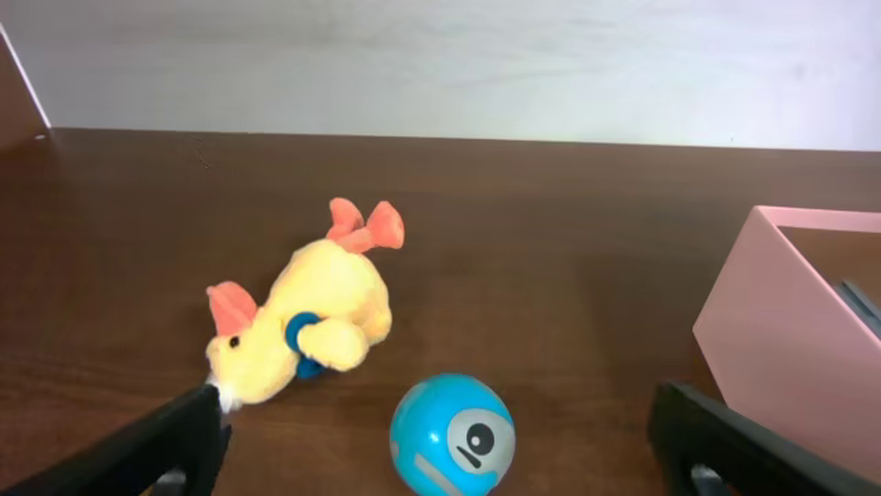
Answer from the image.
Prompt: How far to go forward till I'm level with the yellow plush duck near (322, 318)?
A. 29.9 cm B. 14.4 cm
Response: B. 14.4 cm

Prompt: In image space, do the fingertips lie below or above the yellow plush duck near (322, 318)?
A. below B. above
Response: A. below

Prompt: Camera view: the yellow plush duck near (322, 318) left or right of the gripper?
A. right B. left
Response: B. left

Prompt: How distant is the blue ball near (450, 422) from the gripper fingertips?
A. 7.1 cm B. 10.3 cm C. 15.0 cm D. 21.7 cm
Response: B. 10.3 cm

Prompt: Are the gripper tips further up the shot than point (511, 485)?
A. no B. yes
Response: B. yes

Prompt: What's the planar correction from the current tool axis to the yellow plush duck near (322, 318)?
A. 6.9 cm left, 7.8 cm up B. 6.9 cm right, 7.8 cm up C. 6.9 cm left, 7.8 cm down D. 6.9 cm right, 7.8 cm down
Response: C. 6.9 cm left, 7.8 cm down

